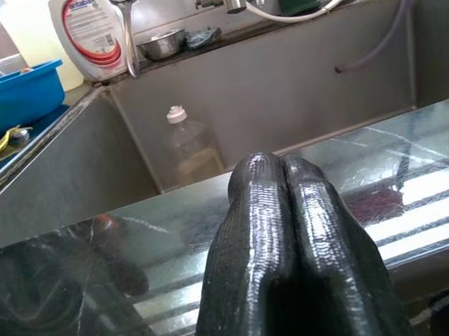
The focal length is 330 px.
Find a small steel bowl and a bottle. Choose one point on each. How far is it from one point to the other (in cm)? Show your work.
Small steel bowl: at (162, 46), depth: about 52.7 cm
Bottle: at (191, 141), depth: about 52.0 cm
Difference across the image: about 16.0 cm
Depth difference = 52.7 - 52.0 = 0.7 cm
Straight-line distance = sqrt(difference across the image^2 + depth difference^2) = sqrt(16.0^2 + 0.7^2) = 16.0 cm
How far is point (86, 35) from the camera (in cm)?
49.7
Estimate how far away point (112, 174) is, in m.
0.447
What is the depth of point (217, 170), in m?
0.558
